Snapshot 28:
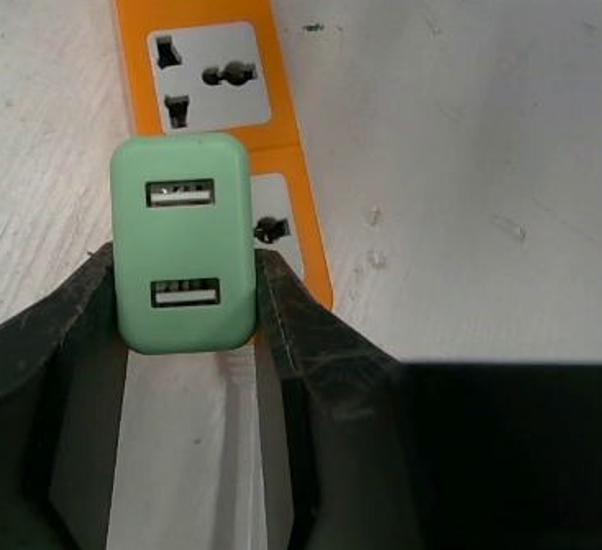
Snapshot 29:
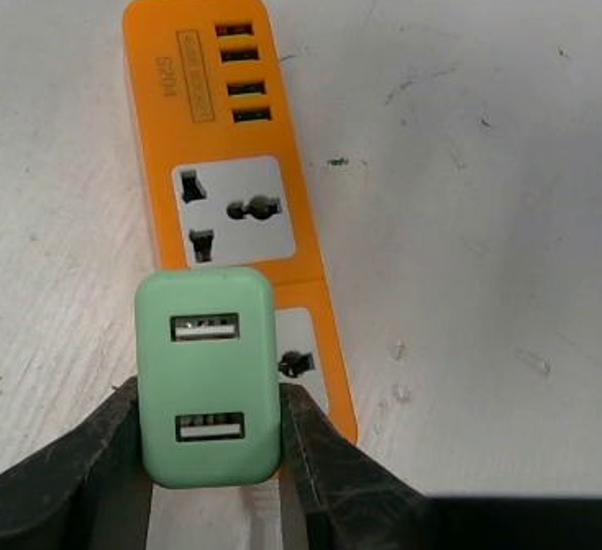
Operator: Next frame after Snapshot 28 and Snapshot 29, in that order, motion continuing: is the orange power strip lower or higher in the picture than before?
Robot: lower
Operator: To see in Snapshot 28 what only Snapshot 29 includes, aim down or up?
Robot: up
